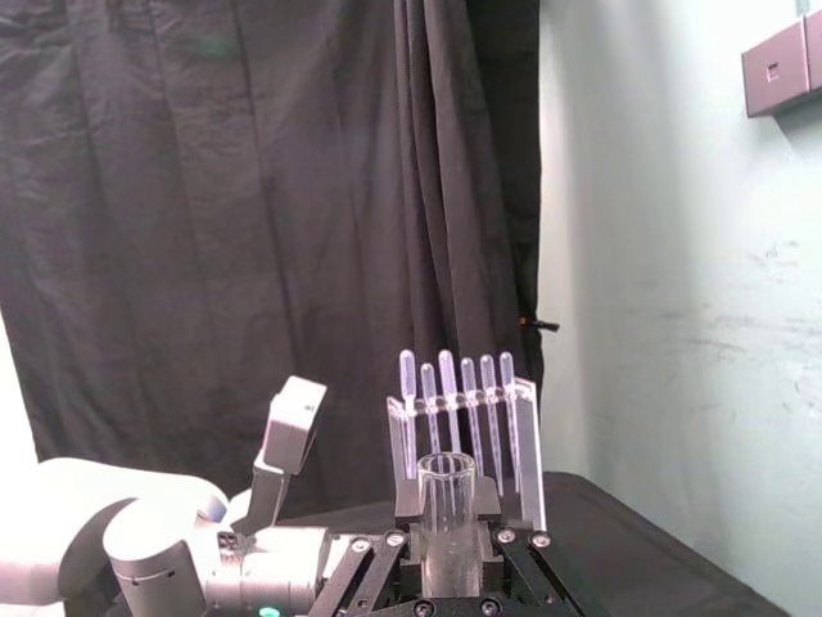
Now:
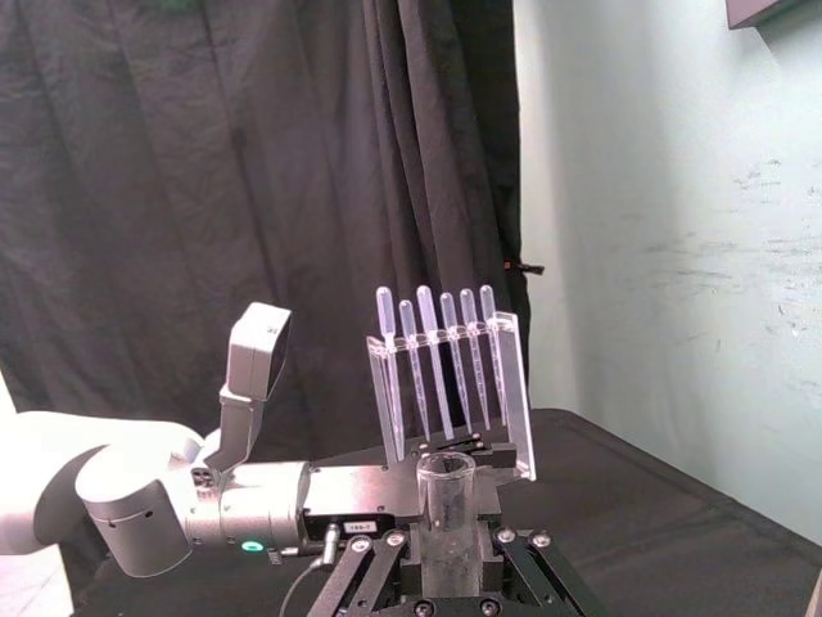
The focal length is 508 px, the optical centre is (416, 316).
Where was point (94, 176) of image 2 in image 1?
[127, 214]
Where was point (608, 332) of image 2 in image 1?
[620, 394]
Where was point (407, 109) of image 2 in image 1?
[433, 169]
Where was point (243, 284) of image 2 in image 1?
[261, 325]
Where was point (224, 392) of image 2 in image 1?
[257, 463]
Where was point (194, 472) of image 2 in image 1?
[220, 535]
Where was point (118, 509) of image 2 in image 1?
[143, 568]
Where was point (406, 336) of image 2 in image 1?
[426, 398]
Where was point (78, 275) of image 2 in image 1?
[102, 307]
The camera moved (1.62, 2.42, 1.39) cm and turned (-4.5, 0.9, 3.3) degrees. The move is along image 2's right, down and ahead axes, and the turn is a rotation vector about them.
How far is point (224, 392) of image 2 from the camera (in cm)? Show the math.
In image 1: (257, 463)
Lens distortion: small
Without the rotation = (257, 463) rotated by (4.5, -0.9, -3.3) degrees = (259, 430)
Shift in y = 430 - 392 = 38 px
Pixels from centre = 430 - 316 = 114 px
Depth = (focal length · move down - pixels from centre · move ahead) / shift = (508 · 2.42 - 114 · 1.39) / 38 = (1229.36 - 158.46) / 38 = 1070.9 / 38 = 28.2 cm
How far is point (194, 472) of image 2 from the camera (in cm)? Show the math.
In image 1: (220, 535)
Lens distortion: small
Without the rotation = (220, 535) rotated by (4.5, -0.9, -3.3) degrees = (228, 501)
Shift in x = 228 - 194 = 34 px
Pixels from centre = 228 - 416 = -188 px
Depth = (focal length · move right - pixels from centre · move ahead) / shift = (508 · 1.62 - (-188) · 1.39) / 34 = (822.96 - (-261.32)) / 34 = 1084.28 / 34 = 31.9 cm
